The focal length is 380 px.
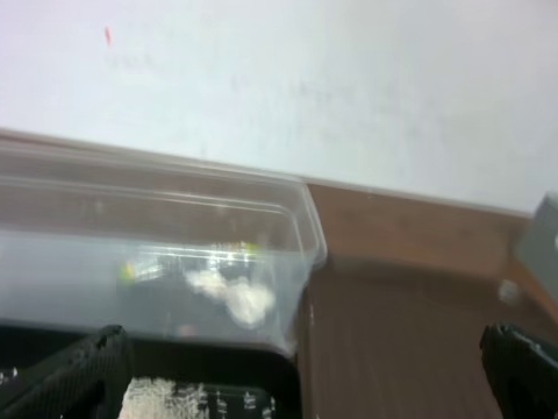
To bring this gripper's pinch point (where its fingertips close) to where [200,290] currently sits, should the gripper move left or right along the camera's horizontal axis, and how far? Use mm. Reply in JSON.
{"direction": "left", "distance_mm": 65}

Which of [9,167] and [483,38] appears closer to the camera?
[9,167]

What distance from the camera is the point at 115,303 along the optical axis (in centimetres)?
29.0

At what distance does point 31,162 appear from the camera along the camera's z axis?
0.36 metres

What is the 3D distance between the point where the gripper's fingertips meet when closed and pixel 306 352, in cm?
25.0

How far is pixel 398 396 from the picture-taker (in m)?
0.30

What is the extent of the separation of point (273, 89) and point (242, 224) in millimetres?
242

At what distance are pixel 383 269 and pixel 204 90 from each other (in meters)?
0.35

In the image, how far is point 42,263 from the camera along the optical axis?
264 millimetres

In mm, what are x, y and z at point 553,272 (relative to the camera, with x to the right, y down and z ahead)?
(362, 84, 468)

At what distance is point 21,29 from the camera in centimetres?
51.3

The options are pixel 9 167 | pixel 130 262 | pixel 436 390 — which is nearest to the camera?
pixel 130 262

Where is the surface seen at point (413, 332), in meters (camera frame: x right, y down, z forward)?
(0.136, 0.124, 0.371)

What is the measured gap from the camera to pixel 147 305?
0.29 meters

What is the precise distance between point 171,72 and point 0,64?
225 mm

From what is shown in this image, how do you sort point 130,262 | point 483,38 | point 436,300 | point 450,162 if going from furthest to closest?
point 450,162
point 483,38
point 436,300
point 130,262

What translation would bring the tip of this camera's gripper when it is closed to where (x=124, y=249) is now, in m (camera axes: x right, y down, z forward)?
(-0.110, -0.006, 0.169)

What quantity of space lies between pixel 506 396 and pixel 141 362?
0.26 m

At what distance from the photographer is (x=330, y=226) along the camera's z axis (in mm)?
520

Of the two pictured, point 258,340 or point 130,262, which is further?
point 258,340

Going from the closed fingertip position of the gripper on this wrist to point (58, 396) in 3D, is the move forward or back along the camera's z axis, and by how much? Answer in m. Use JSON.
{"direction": "back", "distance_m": 0.019}

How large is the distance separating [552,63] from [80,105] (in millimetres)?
710

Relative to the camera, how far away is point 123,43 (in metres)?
0.52

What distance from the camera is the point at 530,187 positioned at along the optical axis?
657 millimetres

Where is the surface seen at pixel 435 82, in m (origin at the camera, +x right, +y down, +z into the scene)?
(0.237, -0.193, 0.555)

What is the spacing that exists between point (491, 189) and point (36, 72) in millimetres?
741
